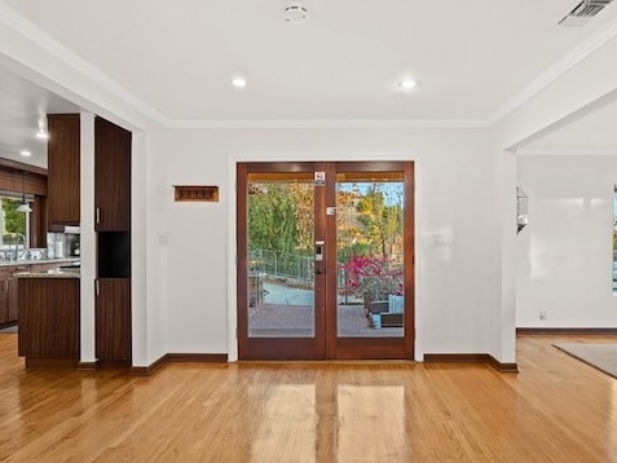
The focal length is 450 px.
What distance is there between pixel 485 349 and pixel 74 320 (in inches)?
167

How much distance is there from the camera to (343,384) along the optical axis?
4.03 meters

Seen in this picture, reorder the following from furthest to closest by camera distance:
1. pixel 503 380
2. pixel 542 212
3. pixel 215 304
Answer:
pixel 542 212 > pixel 215 304 > pixel 503 380

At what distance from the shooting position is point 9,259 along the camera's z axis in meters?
7.51

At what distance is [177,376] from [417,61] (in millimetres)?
3473

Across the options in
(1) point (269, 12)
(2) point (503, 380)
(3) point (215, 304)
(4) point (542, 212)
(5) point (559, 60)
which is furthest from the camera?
(4) point (542, 212)

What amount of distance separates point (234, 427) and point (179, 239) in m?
2.35

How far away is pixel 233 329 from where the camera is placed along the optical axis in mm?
4866

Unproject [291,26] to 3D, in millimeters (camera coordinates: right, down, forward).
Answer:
(-94, -1192, 2688)

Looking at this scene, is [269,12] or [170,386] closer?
[269,12]

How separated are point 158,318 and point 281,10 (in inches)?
133

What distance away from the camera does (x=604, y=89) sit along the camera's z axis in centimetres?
264

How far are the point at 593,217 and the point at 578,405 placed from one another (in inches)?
139

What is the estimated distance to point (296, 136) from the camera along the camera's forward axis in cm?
489

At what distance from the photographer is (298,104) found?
166 inches

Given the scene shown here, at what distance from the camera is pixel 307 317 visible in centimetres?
489

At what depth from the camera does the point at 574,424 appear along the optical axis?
3.07m

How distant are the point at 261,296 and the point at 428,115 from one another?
2564 millimetres

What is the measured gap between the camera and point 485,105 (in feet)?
13.6

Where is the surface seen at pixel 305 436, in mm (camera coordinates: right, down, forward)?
(-15, 1359, 2987)

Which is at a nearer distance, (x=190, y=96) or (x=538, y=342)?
(x=190, y=96)

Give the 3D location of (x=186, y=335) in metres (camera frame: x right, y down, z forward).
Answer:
(-1.29, 1.12, 4.93)
